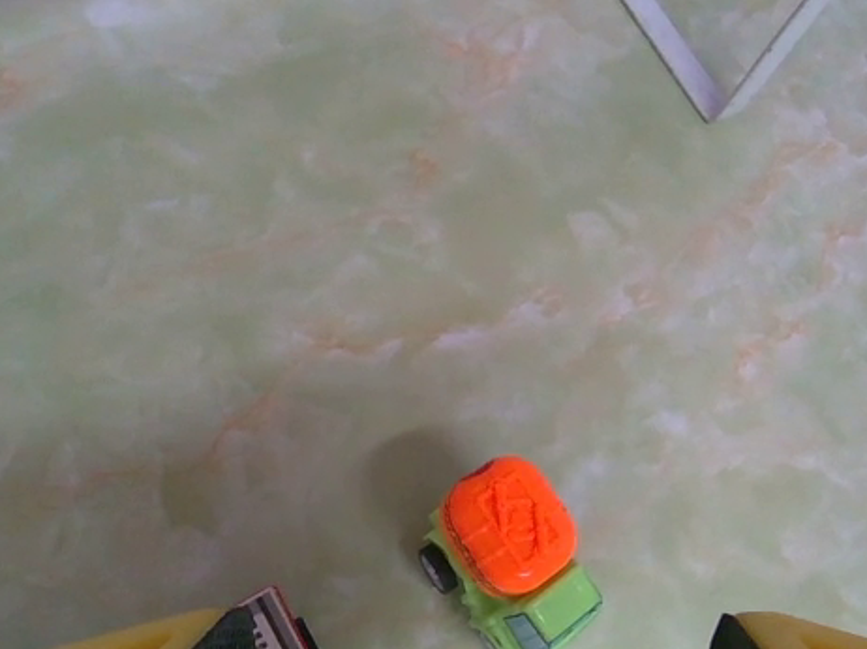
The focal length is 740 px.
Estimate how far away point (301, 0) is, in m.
0.243
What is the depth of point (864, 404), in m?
0.234
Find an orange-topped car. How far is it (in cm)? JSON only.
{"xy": [500, 544], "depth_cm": 16.1}
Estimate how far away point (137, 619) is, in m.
0.174
